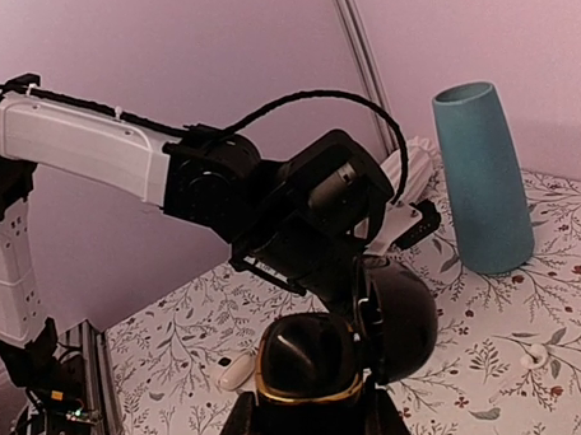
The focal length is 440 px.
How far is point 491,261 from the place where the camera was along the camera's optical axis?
0.462 m

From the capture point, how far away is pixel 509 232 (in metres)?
0.440

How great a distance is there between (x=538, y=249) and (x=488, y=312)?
4.67 inches

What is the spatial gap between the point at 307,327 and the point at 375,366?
0.61 inches

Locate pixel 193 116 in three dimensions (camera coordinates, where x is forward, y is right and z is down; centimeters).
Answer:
(75.2, -17.6, -18.0)

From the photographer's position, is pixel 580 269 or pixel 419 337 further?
pixel 580 269

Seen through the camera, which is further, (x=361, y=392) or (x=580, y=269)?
(x=580, y=269)

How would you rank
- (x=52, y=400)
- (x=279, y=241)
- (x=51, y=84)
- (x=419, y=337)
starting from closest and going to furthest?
1. (x=419, y=337)
2. (x=279, y=241)
3. (x=52, y=400)
4. (x=51, y=84)

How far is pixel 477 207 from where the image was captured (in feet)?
1.440

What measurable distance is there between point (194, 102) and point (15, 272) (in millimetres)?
444

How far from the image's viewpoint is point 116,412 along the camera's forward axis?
0.503 metres

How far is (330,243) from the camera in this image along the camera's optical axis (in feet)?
1.165

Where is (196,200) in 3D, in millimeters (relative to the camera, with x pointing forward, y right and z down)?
(324, -71, -13)

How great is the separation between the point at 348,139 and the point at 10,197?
341 millimetres

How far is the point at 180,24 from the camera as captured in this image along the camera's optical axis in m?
0.696

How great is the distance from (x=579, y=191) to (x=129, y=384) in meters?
0.694

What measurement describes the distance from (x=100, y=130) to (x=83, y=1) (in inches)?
18.06

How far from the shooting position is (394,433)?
0.073 meters

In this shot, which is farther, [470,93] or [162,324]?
[162,324]

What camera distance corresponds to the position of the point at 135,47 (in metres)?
0.675

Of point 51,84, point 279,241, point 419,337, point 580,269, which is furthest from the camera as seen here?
point 51,84

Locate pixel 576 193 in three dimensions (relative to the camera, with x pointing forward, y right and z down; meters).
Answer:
(0.533, 0.412, -0.028)

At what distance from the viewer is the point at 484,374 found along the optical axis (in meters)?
0.367
